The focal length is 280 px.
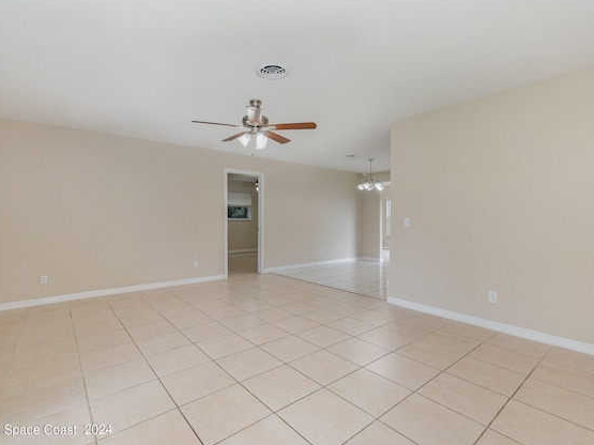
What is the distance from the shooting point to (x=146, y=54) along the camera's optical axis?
235 cm

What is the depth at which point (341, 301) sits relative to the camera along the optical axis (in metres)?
4.19

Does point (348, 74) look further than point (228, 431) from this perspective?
Yes

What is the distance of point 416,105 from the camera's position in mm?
3372

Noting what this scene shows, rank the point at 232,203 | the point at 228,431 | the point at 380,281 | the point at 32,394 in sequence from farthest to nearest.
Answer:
1. the point at 232,203
2. the point at 380,281
3. the point at 32,394
4. the point at 228,431

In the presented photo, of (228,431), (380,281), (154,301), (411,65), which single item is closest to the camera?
(228,431)

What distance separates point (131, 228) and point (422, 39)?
474cm

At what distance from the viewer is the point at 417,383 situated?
2.04 metres

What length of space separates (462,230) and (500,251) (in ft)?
1.44

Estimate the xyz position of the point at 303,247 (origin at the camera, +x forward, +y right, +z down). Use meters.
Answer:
(7.05, 0.17, 0.62)

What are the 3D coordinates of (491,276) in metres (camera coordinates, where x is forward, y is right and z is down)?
(3.08, 2.15, 0.59)

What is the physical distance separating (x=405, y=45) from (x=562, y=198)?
6.87 feet

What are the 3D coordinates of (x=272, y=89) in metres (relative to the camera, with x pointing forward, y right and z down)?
(2.96, -0.25, -1.39)

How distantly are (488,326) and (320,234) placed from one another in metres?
4.64

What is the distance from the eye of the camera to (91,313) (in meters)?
3.62

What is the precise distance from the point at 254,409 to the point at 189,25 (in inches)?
102

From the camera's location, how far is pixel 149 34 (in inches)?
82.4

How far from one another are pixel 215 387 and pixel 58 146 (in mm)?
4235

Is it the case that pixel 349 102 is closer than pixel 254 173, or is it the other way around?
pixel 349 102

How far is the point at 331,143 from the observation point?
5067 millimetres

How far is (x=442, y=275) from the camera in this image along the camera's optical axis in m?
3.48

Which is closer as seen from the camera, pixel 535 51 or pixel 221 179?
pixel 535 51

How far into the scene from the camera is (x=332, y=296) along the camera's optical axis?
4417 millimetres
